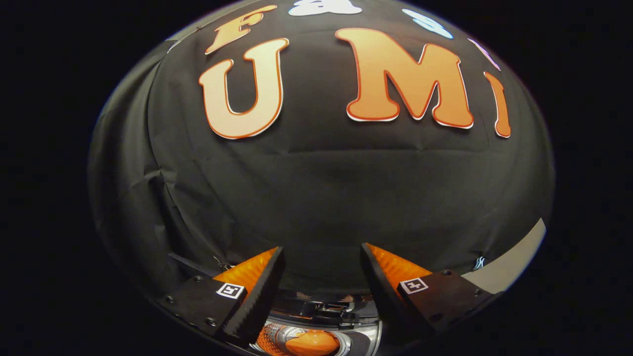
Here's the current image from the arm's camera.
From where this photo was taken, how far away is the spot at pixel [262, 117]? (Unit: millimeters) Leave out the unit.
351
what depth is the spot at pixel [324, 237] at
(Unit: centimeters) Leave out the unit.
50.2
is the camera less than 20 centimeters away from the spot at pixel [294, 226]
no
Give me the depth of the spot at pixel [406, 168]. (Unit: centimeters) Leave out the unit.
35.9
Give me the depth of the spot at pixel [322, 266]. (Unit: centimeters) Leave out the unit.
58.8
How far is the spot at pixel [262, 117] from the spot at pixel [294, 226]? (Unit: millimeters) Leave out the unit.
387
